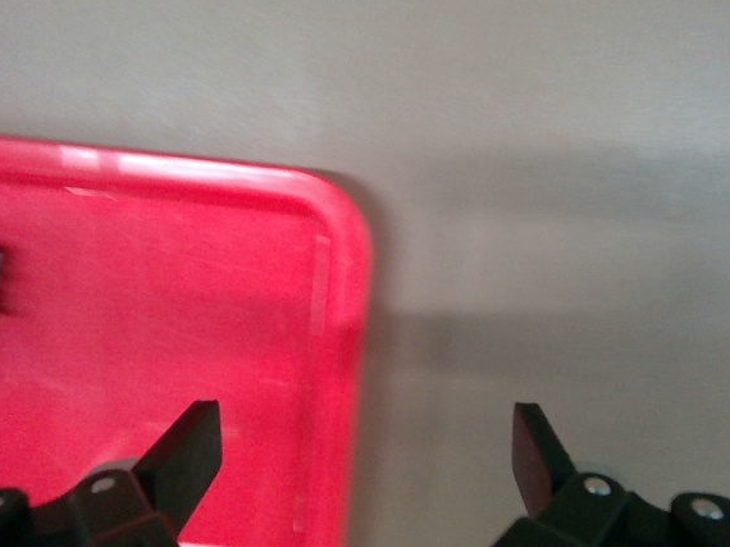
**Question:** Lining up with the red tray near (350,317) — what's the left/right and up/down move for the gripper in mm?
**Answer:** left: 12 millimeters / up: 24 millimeters

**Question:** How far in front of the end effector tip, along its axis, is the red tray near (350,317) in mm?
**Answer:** about 65 millimeters

